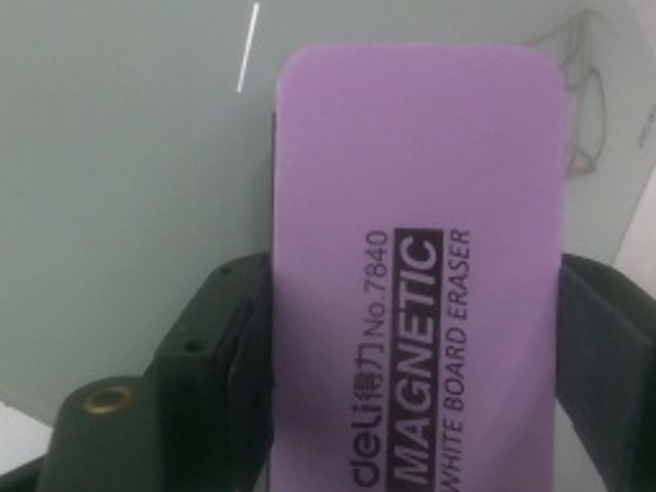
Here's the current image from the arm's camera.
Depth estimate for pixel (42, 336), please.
3.7 inches

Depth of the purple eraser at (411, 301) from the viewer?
3.3 inches

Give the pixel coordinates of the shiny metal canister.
Not in frame

